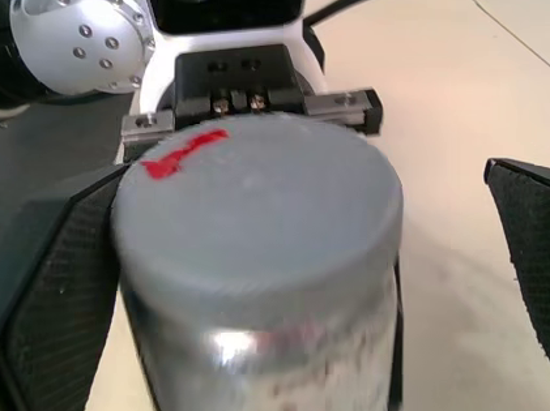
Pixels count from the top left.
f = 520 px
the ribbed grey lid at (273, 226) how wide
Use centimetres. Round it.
4
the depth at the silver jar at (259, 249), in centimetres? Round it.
7
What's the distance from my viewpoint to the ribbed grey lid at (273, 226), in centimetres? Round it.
7
